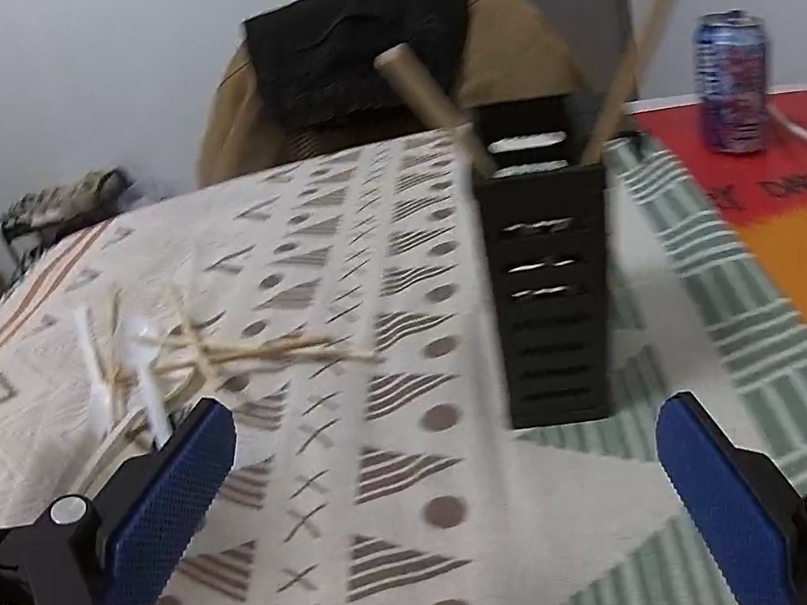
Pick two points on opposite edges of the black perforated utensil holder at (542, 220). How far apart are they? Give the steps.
Physical size: about 14.0 cm
Edges: (529, 100), (570, 422)
Size in pixels = sqrt((570 - 529)^2 + (422 - 100)^2) = 325 px
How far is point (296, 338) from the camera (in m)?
0.309
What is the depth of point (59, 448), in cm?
25.9
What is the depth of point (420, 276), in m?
0.336
